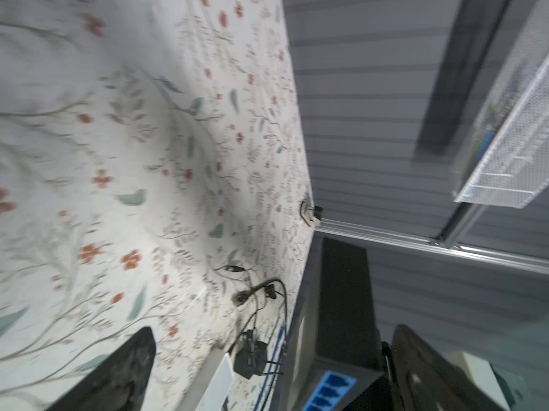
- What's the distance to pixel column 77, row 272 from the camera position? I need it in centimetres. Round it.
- ~16 centimetres
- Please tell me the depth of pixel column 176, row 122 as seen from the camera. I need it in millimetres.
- ~226 millimetres
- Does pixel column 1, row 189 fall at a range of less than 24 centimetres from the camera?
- Yep
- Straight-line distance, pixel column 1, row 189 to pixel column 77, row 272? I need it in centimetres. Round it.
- ~6 centimetres
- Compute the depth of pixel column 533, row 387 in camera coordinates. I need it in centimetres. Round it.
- ~62 centimetres
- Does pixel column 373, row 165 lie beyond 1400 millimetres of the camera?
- Nope
